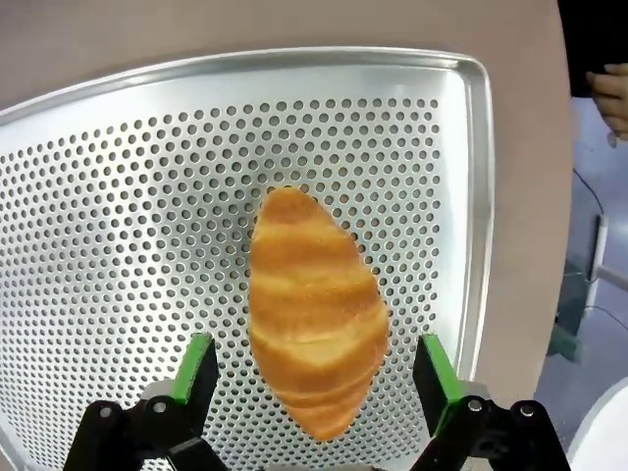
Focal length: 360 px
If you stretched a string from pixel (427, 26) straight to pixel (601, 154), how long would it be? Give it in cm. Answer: Approximately 160.6cm.
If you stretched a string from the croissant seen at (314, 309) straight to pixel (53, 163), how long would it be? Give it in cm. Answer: Approximately 16.0cm.
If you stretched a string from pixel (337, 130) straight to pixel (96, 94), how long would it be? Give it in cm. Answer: Approximately 12.8cm.
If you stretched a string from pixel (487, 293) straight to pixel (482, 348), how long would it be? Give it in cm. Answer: Approximately 5.0cm.
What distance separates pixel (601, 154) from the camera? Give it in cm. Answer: Approximately 117.6cm.
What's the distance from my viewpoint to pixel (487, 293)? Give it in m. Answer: Approximately 0.198m.
